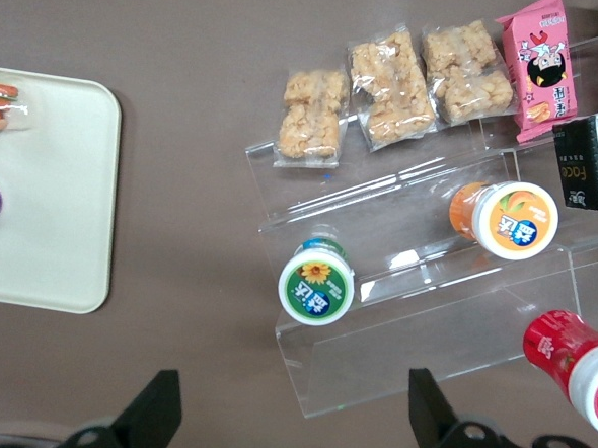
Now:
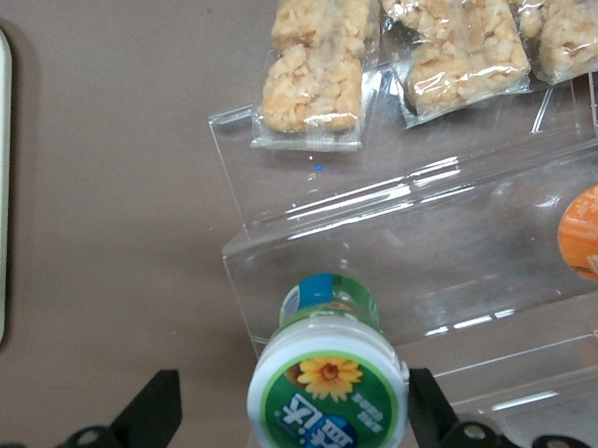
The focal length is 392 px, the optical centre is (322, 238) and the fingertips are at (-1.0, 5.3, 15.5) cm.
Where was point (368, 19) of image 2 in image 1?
[342, 88]
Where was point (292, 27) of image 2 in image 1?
[296, 95]
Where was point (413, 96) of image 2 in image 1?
[369, 134]
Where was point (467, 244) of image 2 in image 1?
[399, 220]
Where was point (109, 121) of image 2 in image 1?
[180, 151]
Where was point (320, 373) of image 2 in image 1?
[312, 271]
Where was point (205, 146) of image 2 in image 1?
[241, 166]
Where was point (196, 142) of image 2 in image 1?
[235, 163]
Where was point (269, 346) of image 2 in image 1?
[288, 261]
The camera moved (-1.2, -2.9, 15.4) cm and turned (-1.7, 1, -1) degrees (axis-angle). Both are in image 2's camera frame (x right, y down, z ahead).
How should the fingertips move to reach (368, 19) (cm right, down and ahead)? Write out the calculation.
In image 1: (342, 88)
Lens distortion: small
With the camera's turn undone = (342, 88) rotated by (1.7, -1, 1) degrees = (338, 75)
Shift in y = 75 - 19 = 56 px
Pixels from centre = 75 - 238 = -163 px
Depth = (focal length * move down - pixels from centre * move ahead) / shift = (392 * (-2.9) - (-163) * 15.4) / 56 = (-1136.8 - (-2510.2)) / 56 = 1373.4 / 56 = 24.5 cm
Right of the camera ~ 2.9 cm
Down from the camera ~ -13.9 cm
Offset = (right, down, depth) - fingertips = (2.9, -13.9, 24.5) - (-1.0, 5.3, 15.5) = (3.9, -19.2, 9.0) cm
Would the fingertips close on that exact spot? no
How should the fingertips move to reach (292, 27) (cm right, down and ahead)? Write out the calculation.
In image 1: (296, 95)
Lens distortion: small
With the camera's turn undone = (296, 95) rotated by (1.7, -1, 1) degrees = (291, 81)
Shift in y = 81 - 27 = 54 px
Pixels from centre = 81 - 238 = -157 px
Depth = (focal length * move down - pixels from centre * move ahead) / shift = (392 * (-2.9) - (-157) * 15.4) / 54 = (-1136.8 - (-2417.8)) / 54 = 1281 / 54 = 23.7 cm
Right of the camera ~ -1.9 cm
Down from the camera ~ -12.9 cm
Offset = (right, down, depth) - fingertips = (-1.9, -12.9, 23.7) - (-1.0, 5.3, 15.5) = (-0.9, -18.2, 8.2) cm
Would the fingertips close on that exact spot? no
